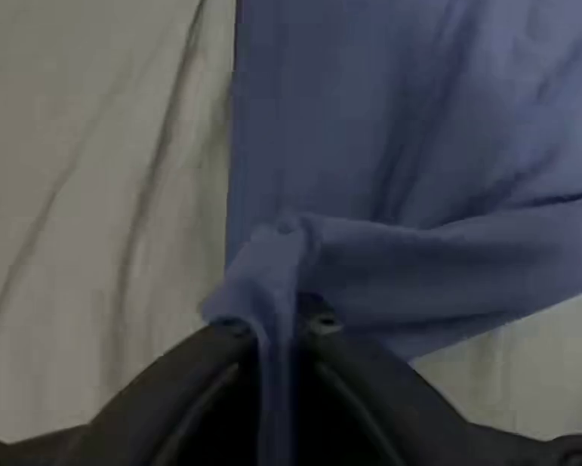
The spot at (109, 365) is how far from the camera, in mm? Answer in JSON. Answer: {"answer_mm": 148}
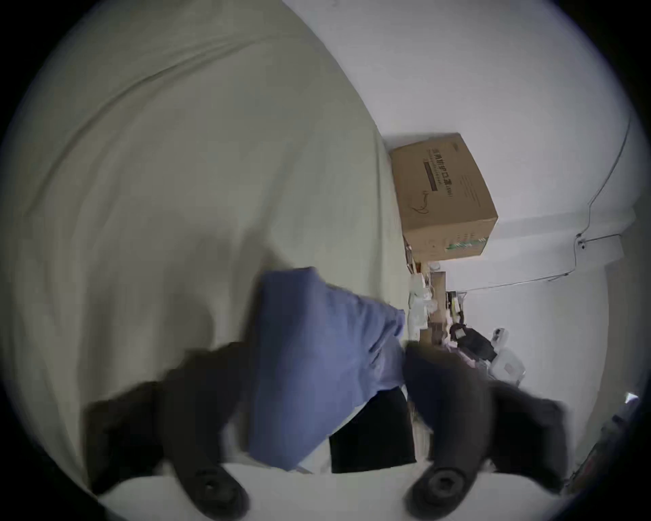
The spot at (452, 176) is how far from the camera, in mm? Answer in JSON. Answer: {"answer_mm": 804}
